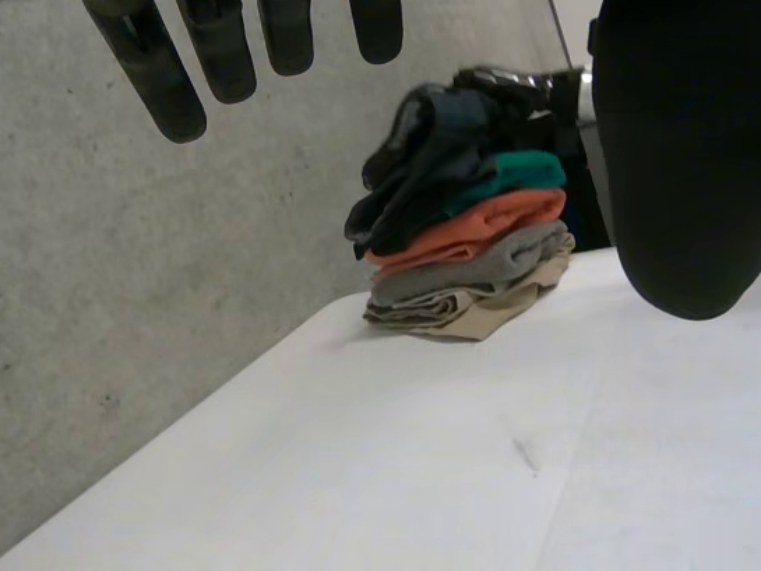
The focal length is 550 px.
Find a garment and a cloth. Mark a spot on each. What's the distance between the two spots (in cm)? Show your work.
Garment: pixel (489, 313), depth ≈ 61.6 cm
Cloth: pixel (464, 236), depth ≈ 60.8 cm
Gap in the image plane ≈ 9.1 cm
Depth gap = 61.6 - 60.8 = 0.8 cm
Straight-line distance = √(gap in the image plane² + depth gap²) = √(9.1² + 0.8²) = 9.1 cm
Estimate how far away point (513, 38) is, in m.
2.055
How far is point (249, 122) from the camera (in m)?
0.926
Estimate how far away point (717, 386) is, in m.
0.393
